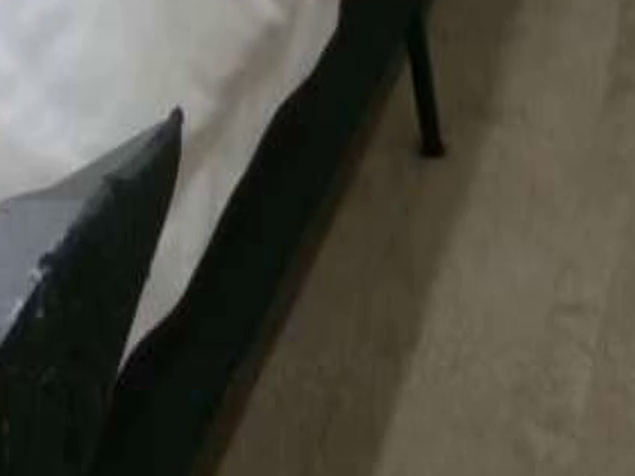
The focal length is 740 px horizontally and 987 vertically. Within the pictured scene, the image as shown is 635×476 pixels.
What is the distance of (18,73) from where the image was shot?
282 mm

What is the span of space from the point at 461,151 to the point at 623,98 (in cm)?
21.8

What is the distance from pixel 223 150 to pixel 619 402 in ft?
1.387

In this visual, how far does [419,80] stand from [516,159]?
14.0 cm

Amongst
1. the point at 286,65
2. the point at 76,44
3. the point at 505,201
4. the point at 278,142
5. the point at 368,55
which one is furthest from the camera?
the point at 505,201

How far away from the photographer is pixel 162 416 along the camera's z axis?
1.432ft

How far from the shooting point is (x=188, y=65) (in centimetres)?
35.6

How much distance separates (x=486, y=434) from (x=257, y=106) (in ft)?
1.150

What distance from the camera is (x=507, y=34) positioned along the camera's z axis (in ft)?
3.522

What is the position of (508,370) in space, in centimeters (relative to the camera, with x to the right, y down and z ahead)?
(18.4, 9.5, 70.0)

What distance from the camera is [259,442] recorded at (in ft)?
2.395

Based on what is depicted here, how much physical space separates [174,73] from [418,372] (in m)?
0.442

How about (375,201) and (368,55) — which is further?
(375,201)

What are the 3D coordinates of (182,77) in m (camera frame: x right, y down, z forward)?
(-0.062, -0.057, 0.353)

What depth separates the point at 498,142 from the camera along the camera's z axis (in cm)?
91.9

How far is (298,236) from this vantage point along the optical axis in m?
0.578

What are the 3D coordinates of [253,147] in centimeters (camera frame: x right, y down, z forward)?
(-3.6, -4.0, 43.9)

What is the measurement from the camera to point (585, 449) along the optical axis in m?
0.625

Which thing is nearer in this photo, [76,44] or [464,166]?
[76,44]

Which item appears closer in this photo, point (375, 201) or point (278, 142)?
point (278, 142)

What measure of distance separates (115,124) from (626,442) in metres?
0.488

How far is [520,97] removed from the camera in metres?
0.967

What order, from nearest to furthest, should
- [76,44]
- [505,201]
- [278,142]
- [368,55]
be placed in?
[76,44], [278,142], [368,55], [505,201]
